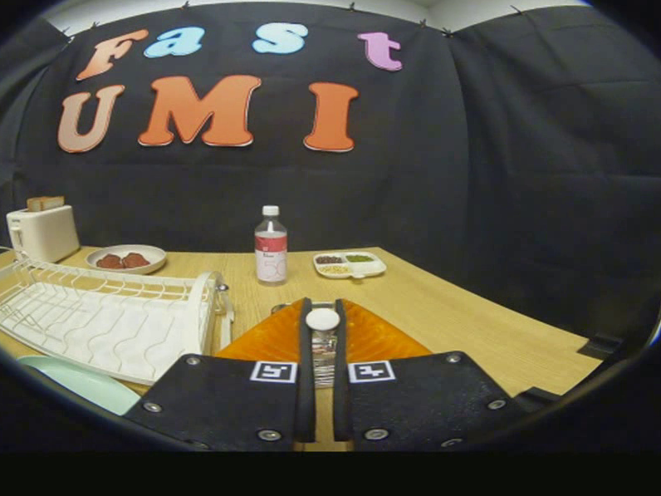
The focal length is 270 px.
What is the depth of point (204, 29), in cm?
66.5
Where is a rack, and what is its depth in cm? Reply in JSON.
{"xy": [114, 321], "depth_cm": 27.3}
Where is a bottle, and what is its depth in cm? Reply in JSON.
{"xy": [269, 229], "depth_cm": 48.8}
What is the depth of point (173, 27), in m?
0.638
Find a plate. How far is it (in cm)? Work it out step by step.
Position in the image: (343, 269)
Opposite edges: (314, 265), (384, 265)
Apparent span = 384 - 314 = 70 px
Physical span ~ 16.2 cm
Distance = focal length * physical span / apparent span = 270 * 16.2 / 70 = 62.5 cm
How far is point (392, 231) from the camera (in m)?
0.845
